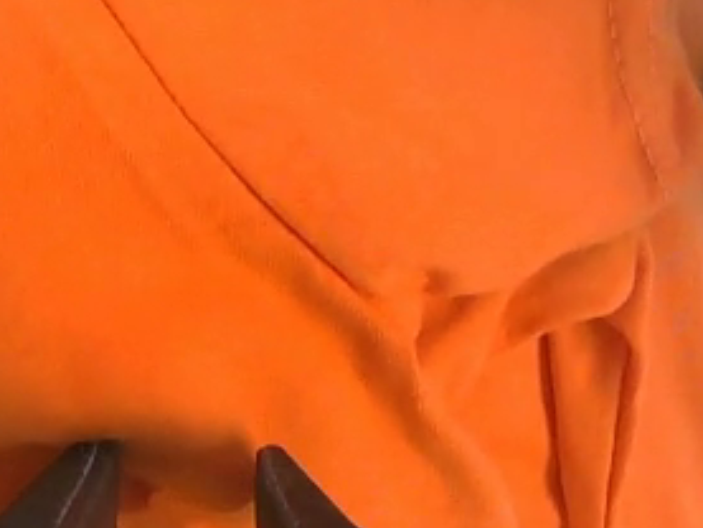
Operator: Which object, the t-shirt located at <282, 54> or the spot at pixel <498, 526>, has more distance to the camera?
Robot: the spot at pixel <498, 526>
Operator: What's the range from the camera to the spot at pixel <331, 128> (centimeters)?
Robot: approximately 14.9 cm
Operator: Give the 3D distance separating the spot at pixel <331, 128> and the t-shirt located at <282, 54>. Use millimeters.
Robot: approximately 13 mm
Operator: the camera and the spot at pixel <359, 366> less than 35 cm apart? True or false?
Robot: true
